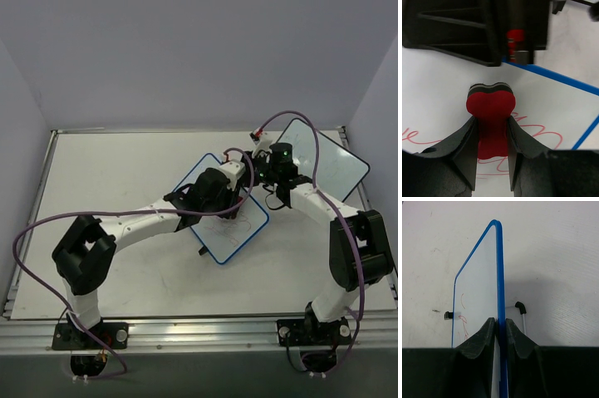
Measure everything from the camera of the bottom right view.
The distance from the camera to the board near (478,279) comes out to 205 millimetres.
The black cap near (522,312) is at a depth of 281 millimetres.
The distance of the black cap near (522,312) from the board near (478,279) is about 113 millimetres.
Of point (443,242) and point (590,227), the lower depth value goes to point (590,227).
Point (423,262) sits 443 millimetres from the camera.
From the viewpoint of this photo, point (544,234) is 297 millimetres away.
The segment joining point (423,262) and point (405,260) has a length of 86 millimetres.
